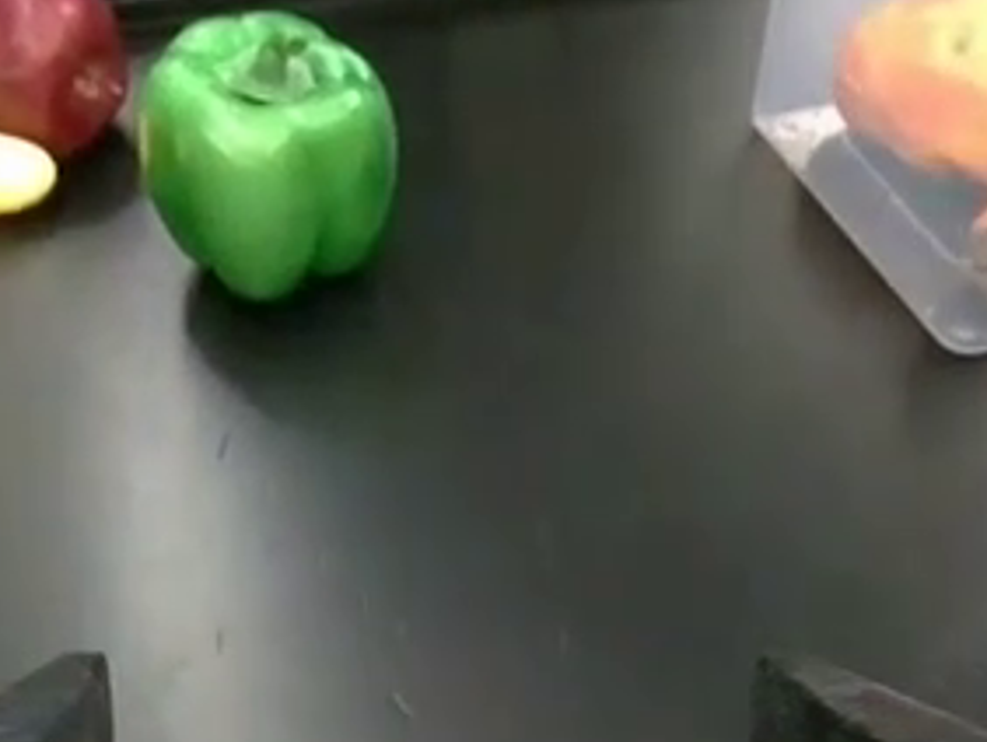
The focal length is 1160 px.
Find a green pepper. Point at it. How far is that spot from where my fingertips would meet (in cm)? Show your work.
Where the fingertips would meet: pixel (463, 723), depth ≈ 10.9 cm
Green pepper: pixel (267, 120), depth ≈ 33.9 cm
Ahead = object depth - fingertip depth = 33.9 - 10.9 = 23.0 cm
Right of the fingertips ≈ -3.5 cm
Down from the fingertips ≈ -13.8 cm
Distance = √(ahead² + right² + down²) = √(23.0² + (-3.5)² + (-13.8)²) = 27.0 cm
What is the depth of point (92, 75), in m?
0.414
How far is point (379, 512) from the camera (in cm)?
33.5
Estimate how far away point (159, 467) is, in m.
0.348
